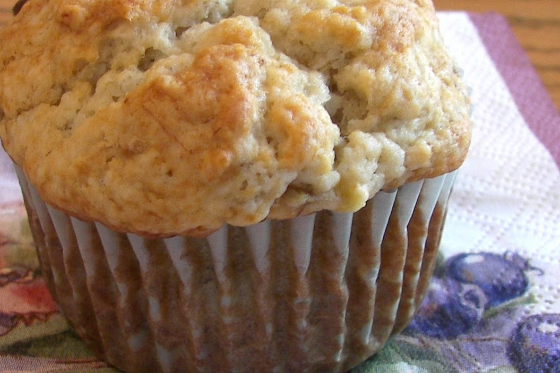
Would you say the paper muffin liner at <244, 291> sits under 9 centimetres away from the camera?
Nope
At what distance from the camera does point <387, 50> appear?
About 19.8 centimetres
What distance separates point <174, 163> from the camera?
About 18.7 centimetres
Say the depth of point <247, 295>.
About 20.6 centimetres
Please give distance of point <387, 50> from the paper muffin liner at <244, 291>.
About 4.4 centimetres
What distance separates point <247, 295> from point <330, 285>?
About 1.3 centimetres
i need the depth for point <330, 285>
About 20.7 centimetres
